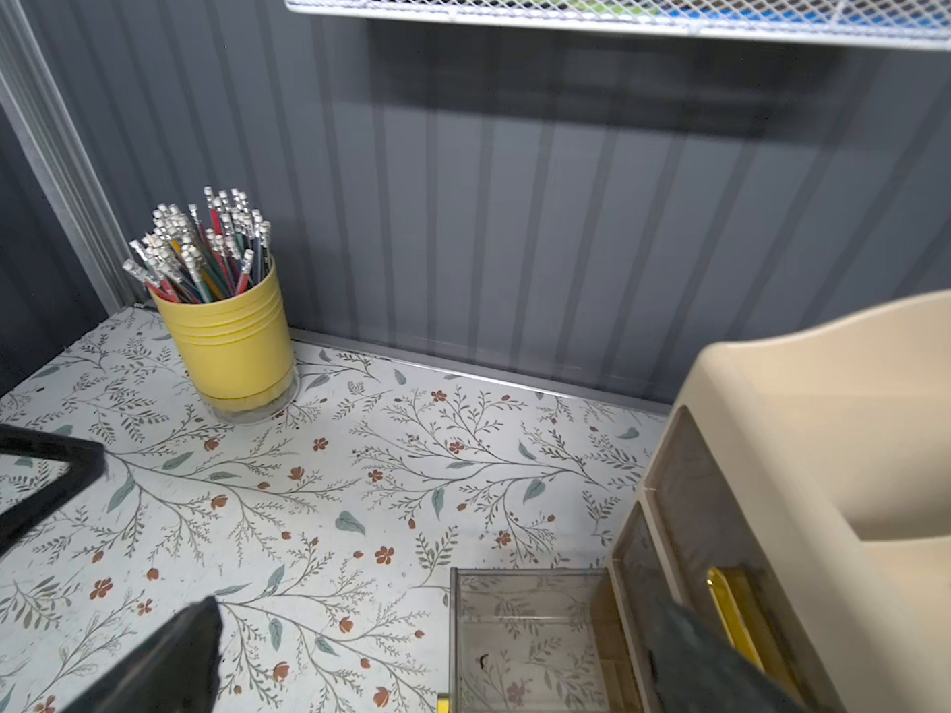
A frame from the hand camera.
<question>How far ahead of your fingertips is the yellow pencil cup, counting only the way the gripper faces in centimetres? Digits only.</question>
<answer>33.3</answer>
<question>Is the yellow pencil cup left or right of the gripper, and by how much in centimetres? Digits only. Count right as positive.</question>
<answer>-20.4</answer>
